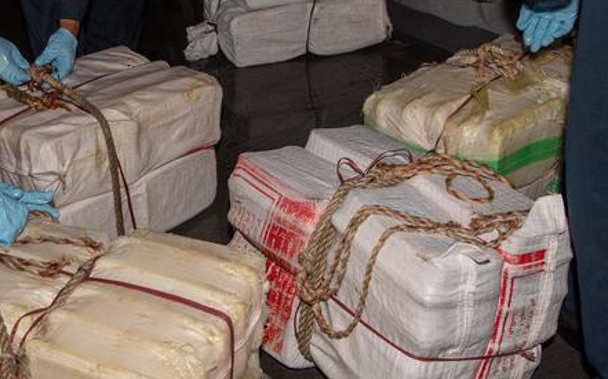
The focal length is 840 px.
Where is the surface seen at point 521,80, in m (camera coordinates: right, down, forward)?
(0.69, -0.35, 2.81)

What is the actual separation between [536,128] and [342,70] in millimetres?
1661

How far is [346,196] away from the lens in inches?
81.5

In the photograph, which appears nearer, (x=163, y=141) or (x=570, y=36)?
(x=163, y=141)

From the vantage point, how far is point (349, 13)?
4.34 meters

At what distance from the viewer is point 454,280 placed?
6.05 ft

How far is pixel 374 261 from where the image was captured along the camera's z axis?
1.94m

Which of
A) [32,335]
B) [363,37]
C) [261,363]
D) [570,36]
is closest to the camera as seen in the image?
[32,335]

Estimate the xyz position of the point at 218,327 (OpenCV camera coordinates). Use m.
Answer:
(-0.17, 0.28, 1.68)

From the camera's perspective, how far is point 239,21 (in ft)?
13.2

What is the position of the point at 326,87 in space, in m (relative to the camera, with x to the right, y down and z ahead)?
(0.10, -0.49, 4.03)

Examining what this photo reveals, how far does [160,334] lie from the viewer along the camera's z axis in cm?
163

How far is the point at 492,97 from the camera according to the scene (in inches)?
107

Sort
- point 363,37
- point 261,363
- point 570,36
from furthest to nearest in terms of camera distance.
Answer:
point 363,37 > point 570,36 > point 261,363

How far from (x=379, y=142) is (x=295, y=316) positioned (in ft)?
1.96

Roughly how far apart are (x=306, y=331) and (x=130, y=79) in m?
0.98

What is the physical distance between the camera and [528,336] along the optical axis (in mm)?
2075

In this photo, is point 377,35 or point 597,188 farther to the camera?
point 377,35

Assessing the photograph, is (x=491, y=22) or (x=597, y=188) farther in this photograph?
(x=491, y=22)

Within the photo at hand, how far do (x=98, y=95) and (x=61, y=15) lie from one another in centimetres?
63

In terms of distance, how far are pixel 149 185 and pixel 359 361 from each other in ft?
2.88

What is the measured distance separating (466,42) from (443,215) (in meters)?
2.69

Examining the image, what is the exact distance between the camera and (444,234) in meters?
1.97
